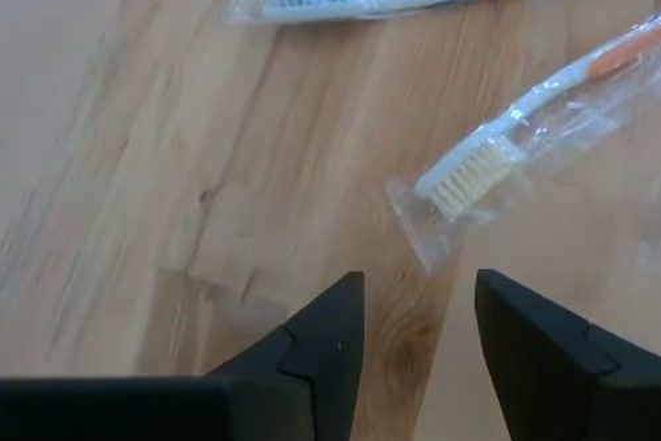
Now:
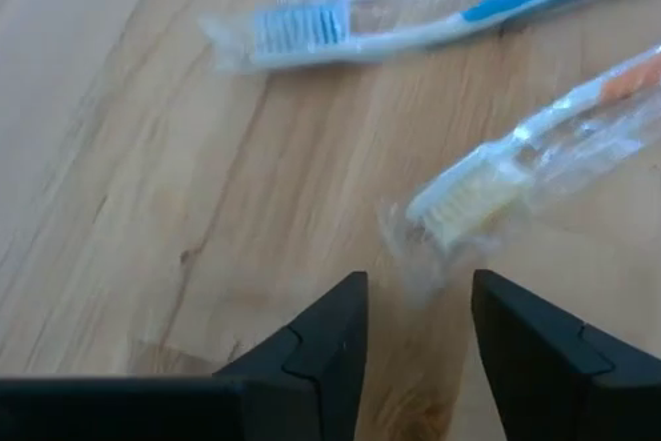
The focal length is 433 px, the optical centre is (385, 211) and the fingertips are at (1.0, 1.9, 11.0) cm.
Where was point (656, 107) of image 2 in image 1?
[633, 85]
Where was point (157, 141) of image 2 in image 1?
[174, 87]
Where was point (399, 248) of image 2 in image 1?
[407, 220]
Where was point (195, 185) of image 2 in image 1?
[210, 131]
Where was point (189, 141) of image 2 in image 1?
[205, 89]
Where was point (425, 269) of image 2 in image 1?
[432, 239]
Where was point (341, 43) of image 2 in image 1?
[349, 0]
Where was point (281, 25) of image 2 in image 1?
out of view
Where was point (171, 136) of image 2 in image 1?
[187, 83]
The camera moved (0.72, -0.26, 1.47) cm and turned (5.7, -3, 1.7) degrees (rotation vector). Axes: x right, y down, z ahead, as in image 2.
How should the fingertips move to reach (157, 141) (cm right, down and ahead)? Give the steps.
In image 1: (174, 87)
Lens distortion: small
With the camera's turn undone = (174, 87) rotated by (-5.7, 3, -1.7) degrees = (203, 140)
Parallax in x = 203 - 157 = 46 px
Pixels from centre = 203 - 385 = -182 px
Depth = (focal length × move right - pixels from centre × move ahead) / parallax = (433 × 0.72 - (-182) × 1.47) / 46 = (311.76 - (-267.54)) / 46 = 579.3 / 46 = 12.6 cm
Right of the camera = (x - centre x) × depth / focal length = (157 - 385) × 12.6 / 433 = -6.6 cm
Down from the camera = (y - centre y) × depth / focal length = (141 - 211) × 12.6 / 433 = -2.0 cm
From the fingertips = (right, down, depth) - fingertips = (-6.6, -2.0, 12.6) - (1.0, 1.9, 11.0) = (-7.6, -3.9, 1.6) cm
Between the fingers? no
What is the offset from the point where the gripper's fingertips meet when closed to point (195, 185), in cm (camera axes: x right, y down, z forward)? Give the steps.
In image 1: (210, 131)
Lens distortion: small
With the camera's turn undone = (210, 131) rotated by (-5.7, 3, -1.7) degrees = (236, 181)
Parallax in x = 236 - 195 = 41 px
Pixels from centre = 236 - 385 = -149 px
Depth = (focal length × move right - pixels from centre × move ahead) / parallax = (433 × 0.72 - (-149) × 1.47) / 41 = (311.76 - (-219.03)) / 41 = 530.79 / 41 = 12.9 cm
Right of the camera = (x - centre x) × depth / focal length = (195 - 385) × 12.9 / 433 = -5.7 cm
Down from the camera = (y - centre y) × depth / focal length = (185 - 211) × 12.9 / 433 = -0.8 cm
From the fingertips = (right, down, depth) - fingertips = (-5.7, -0.8, 12.9) - (1.0, 1.9, 11.0) = (-6.7, -2.7, 1.9) cm
Between the fingers? no
